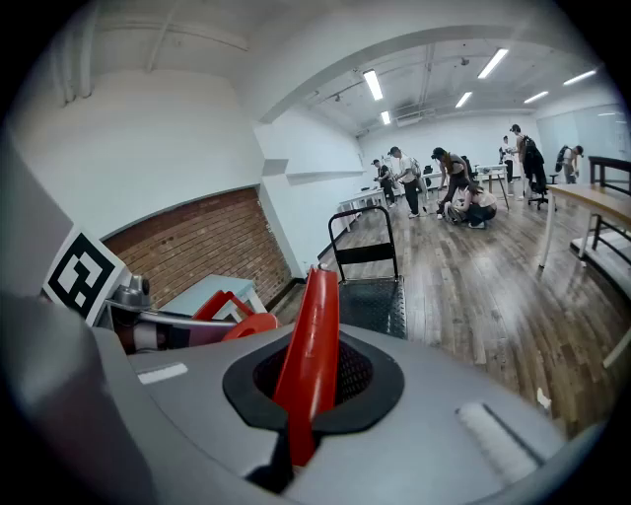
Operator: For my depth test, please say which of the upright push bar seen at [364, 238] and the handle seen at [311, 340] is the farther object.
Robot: My answer is the upright push bar.
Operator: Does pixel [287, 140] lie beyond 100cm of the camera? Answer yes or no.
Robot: Yes.
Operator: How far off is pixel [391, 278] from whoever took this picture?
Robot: 1.173m, roughly.
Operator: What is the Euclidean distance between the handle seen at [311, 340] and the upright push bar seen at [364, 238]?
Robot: Straight line: 2.812m.
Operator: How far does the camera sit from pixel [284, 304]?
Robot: Somewhere near 1.664m.
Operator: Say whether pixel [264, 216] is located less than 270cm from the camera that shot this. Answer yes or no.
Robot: Yes.
